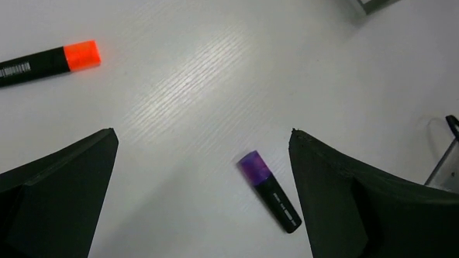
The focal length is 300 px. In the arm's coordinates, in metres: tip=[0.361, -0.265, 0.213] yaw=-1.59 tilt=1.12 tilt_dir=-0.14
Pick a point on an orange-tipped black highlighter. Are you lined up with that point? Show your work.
Orange-tipped black highlighter: pixel (44, 65)
Spot straight below the gripper: (162, 155)
Offset right in the picture ≈ -0.123 m
Offset up in the picture ≈ 0.087 m
Picture right, in the arm's axes = (cos(yaw), sin(yaw)) = (cos(-1.59), sin(-1.59)) = (-0.019, -1.000)
Picture up, in the arm's axes = (-sin(yaw), cos(yaw)) = (1.000, -0.019)
Move = offset right · picture right + offset up · picture up = -0.123 · (-0.019, -1.000) + 0.087 · (1.000, -0.019) = (0.089, 0.121) m
Goal = tip + move = (0.361, -0.265) + (0.089, 0.121) = (0.450, -0.144) m
Distance to move = √(0.089² + 0.121²) = 0.150 m
Lined up (within 0.02 m)? 0.150 ≥ 0.02, so no
